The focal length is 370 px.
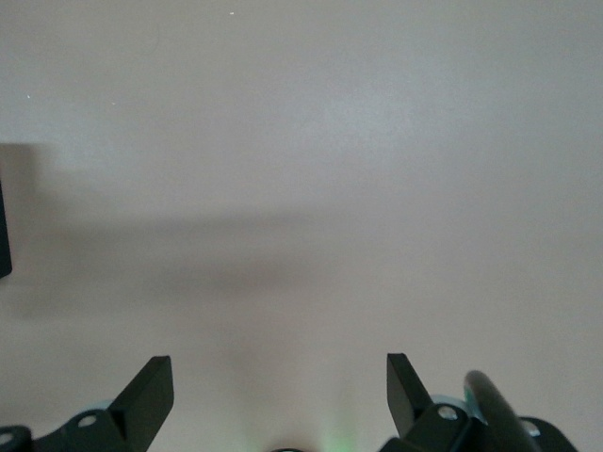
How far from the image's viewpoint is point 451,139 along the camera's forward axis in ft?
1.939

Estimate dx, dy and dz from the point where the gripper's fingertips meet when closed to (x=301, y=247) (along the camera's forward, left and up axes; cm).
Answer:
(46.7, -0.6, 2.6)

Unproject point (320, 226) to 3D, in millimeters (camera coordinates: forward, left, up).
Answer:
(623, -29, 2)

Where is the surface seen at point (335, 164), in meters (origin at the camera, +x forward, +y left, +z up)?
(0.604, -0.053, 0.105)

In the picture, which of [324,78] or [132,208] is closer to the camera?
[324,78]

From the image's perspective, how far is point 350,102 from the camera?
0.585 m

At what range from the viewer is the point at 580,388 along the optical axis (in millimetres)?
663

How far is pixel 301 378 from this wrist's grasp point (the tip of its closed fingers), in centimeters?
55.5

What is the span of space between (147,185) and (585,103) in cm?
72.6

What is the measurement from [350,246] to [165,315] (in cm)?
35.7

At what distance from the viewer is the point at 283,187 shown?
613 millimetres

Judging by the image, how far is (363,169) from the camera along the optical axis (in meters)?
0.604

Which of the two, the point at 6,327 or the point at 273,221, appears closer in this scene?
the point at 273,221

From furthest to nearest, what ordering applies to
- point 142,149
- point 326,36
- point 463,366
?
point 463,366, point 142,149, point 326,36

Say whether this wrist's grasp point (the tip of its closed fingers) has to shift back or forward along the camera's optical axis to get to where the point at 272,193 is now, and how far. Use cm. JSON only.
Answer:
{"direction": "forward", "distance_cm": 45.2}

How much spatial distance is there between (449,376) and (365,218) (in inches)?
13.19

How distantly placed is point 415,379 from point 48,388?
81.3 cm

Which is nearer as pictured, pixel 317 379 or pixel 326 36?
pixel 326 36

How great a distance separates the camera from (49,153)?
0.613 metres

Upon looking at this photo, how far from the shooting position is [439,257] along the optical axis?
627 millimetres

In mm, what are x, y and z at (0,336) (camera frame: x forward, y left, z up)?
(674, 566, -204)

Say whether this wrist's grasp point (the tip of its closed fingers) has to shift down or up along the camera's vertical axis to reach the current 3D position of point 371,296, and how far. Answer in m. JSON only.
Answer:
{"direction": "down", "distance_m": 0.061}

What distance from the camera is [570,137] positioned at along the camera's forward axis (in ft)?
1.916

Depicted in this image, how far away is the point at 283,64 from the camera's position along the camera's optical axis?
1.895 feet

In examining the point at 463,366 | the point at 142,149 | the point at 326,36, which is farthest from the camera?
the point at 463,366

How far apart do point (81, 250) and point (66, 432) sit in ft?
2.078

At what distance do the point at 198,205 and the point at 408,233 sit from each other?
0.361 m
